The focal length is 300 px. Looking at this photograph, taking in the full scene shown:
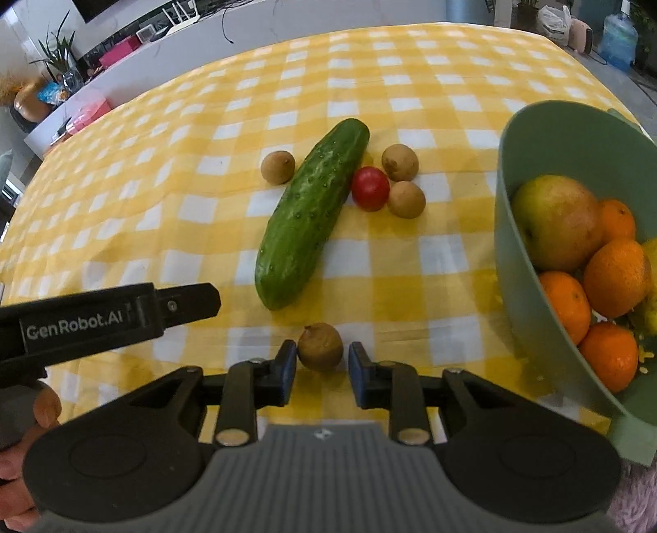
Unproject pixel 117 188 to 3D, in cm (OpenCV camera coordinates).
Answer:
(-24.6, -10.4, 29.7)

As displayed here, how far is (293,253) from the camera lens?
0.563 ft

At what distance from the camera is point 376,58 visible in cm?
31.2

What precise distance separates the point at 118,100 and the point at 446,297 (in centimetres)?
212.8

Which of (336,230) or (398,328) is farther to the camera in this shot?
(336,230)

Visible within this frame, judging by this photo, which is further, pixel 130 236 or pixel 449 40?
pixel 449 40

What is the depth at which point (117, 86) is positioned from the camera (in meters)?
1.287

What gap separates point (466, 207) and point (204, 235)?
0.197 meters

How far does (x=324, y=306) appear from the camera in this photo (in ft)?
0.605

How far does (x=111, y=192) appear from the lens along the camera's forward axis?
0.297 metres

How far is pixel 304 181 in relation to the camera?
185 millimetres

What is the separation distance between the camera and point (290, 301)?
0.581 ft

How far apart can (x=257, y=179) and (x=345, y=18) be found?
1499mm

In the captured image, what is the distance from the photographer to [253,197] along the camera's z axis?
0.237 meters

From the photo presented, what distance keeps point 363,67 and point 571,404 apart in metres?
0.384

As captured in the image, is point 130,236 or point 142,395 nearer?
point 142,395

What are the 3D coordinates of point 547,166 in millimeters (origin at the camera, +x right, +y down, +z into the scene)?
(143, -70, 149)

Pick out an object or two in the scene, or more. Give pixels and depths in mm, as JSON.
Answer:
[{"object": "cucumber", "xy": [312, 213], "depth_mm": 179}, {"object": "large greenish fruit", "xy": [554, 222], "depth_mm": 125}, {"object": "green bowl", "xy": [518, 246], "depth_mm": 95}, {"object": "cherry tomato", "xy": [370, 189], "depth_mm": 192}]
